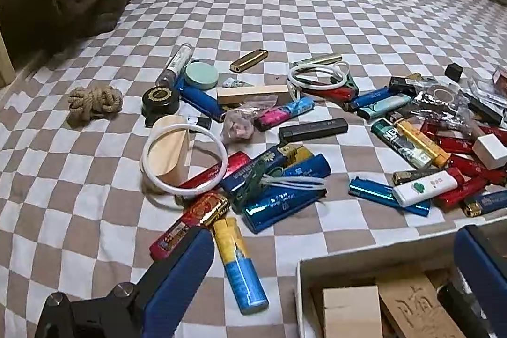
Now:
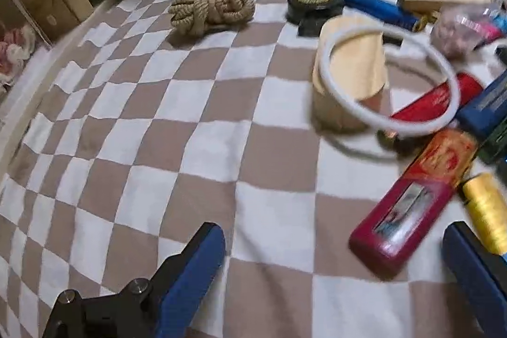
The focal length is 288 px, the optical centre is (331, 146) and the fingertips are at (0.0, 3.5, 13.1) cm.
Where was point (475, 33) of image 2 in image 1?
[256, 122]
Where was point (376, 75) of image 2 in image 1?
[174, 159]
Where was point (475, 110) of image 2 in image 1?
[232, 178]
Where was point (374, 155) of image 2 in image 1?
[171, 207]
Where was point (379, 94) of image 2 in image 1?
[174, 171]
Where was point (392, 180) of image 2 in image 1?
[175, 221]
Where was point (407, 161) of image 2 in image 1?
[186, 210]
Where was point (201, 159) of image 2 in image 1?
[84, 207]
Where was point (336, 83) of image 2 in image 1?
[148, 165]
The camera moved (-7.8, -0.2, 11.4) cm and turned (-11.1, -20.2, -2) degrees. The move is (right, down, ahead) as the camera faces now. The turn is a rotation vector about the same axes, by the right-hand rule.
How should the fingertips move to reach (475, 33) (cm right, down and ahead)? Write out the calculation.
Same point in image 1: (256, 122)
Lens distortion: too large to triangulate
Estimated depth ≈ 17.2 cm
Right of the camera ≈ 10.1 cm
Down from the camera ≈ -7.9 cm
From the fingertips = (right, down, depth) - fingertips = (10.1, -7.9, 17.2) - (0.0, 3.5, 13.1) = (10.1, -11.4, 4.1) cm
If I closed now, would that point be between the fingertips? no
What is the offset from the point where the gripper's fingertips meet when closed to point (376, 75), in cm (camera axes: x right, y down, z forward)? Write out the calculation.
Same point in image 1: (174, 159)
Lens distortion: too large to triangulate
Estimated depth ≈ 15.0 cm
Right of the camera = (x - centre x) × depth / focal length = (376 - 331) × 15.0 / 288 = 2.3 cm
Down from the camera = (y - centre y) × depth / focal length = (75 - 146) × 15.0 / 288 = -3.7 cm
From the fingertips = (right, down, depth) - fingertips = (2.3, -3.7, 15.0) - (0.0, 3.5, 13.1) = (2.3, -7.2, 1.9) cm
If I closed now, would that point be between the fingertips? no
